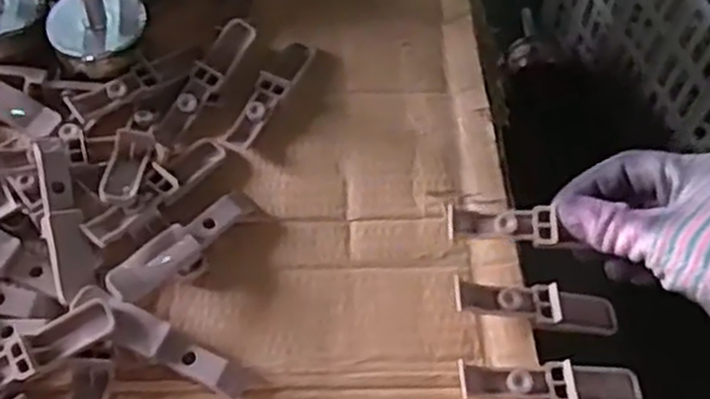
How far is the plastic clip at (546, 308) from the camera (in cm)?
43.2
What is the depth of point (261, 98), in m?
0.503
